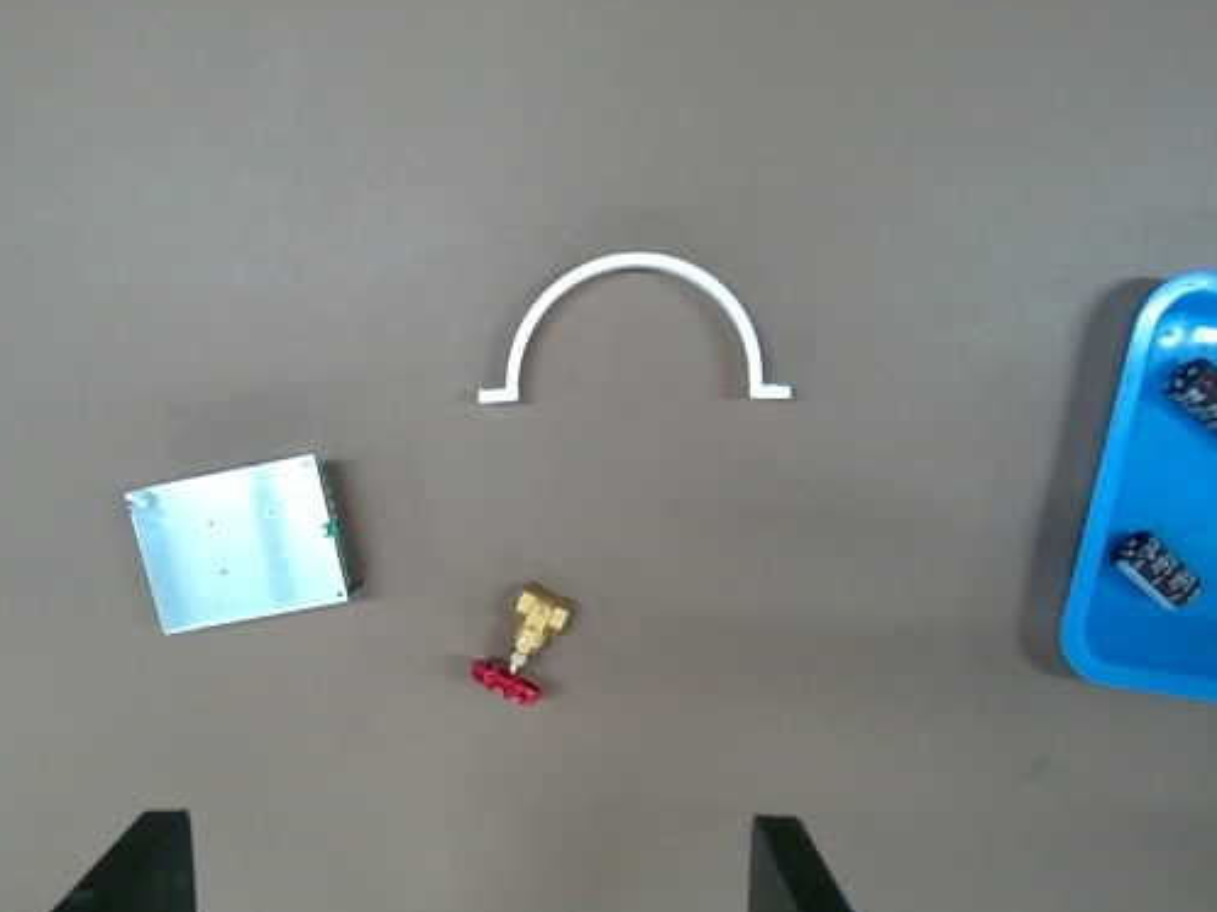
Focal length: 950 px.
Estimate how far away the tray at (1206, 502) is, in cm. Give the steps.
Real span ≈ 26.6 cm
Opposite edges: (1182, 275), (1182, 695)
Span in pixels = 695 − 275 = 420 px
Distance from the camera = focal length × real span ÷ span in pixels = 950 × 26.6 ÷ 420 = 60.2 cm
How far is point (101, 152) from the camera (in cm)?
61.5
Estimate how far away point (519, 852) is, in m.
0.683
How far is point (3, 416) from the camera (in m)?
0.648
